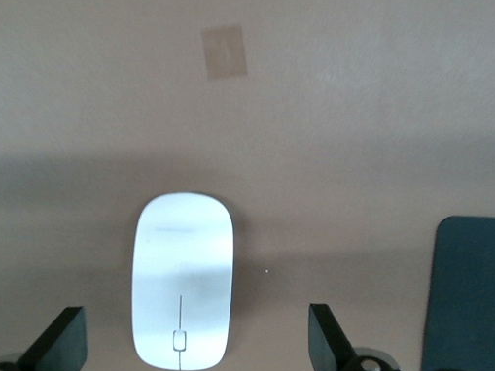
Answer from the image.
Can you estimate how wide the mouse actually is?
about 6.0 cm

Work out how long the mouse is.
about 11.1 cm

